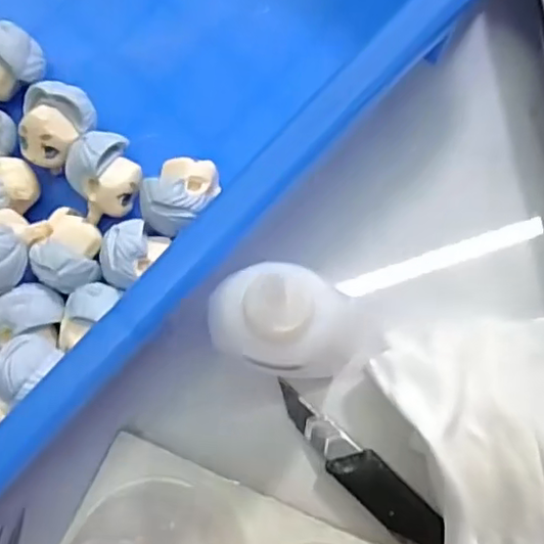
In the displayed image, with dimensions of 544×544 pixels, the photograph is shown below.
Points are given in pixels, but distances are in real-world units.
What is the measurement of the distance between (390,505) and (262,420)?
0.049 metres

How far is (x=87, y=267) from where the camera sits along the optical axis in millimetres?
207

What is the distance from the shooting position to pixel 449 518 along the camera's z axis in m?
0.190

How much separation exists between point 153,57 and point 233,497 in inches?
6.20

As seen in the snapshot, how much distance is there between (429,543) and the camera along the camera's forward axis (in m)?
0.197

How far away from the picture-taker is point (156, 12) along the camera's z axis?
242 millimetres

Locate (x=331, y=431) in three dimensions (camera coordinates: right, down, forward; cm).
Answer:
(1.9, 5.3, 21.0)

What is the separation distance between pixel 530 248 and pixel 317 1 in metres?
0.113

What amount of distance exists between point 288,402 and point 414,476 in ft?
0.153

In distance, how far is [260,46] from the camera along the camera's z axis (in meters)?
0.237

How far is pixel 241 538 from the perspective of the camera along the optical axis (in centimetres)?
20.1

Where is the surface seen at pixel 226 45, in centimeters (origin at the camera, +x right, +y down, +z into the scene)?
(-1.7, -8.0, 23.8)

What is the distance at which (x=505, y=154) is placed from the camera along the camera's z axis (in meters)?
0.228

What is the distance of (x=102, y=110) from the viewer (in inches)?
9.15

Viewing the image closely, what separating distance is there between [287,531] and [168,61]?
0.553ft

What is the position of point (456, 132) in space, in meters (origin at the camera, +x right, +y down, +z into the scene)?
(0.062, -0.047, 0.230)

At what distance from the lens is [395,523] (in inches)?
7.89

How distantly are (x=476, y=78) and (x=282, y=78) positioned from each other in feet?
0.216
